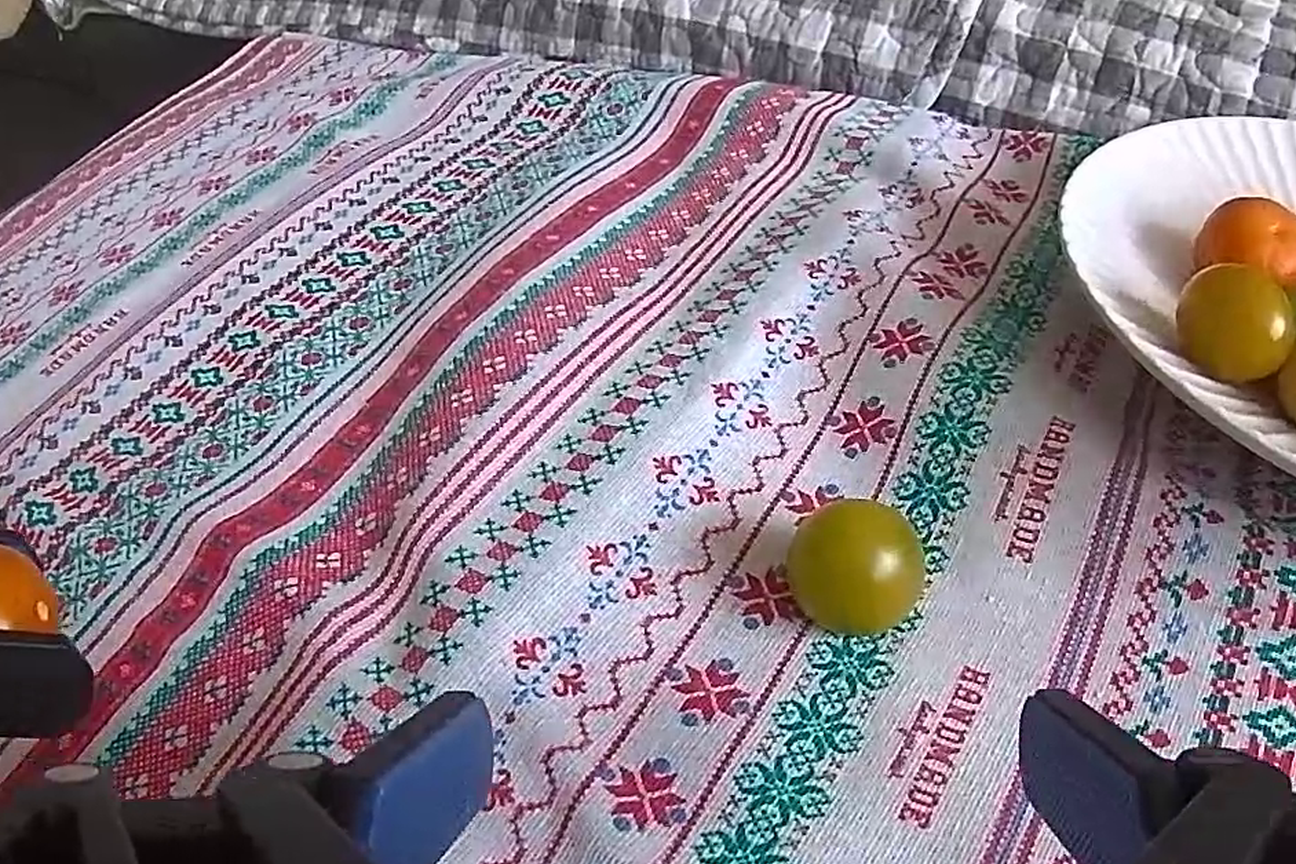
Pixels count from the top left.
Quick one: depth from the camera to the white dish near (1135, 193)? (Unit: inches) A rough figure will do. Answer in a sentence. The range from the camera to the white dish near (1135, 193) is 12 in.
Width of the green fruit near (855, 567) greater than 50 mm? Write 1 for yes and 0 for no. 0
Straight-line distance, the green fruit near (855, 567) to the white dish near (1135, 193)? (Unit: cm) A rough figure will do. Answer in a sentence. The green fruit near (855, 567) and the white dish near (1135, 193) are 17 cm apart.
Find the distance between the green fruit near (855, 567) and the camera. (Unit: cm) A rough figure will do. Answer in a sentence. In camera coordinates, the green fruit near (855, 567) has a depth of 21 cm.
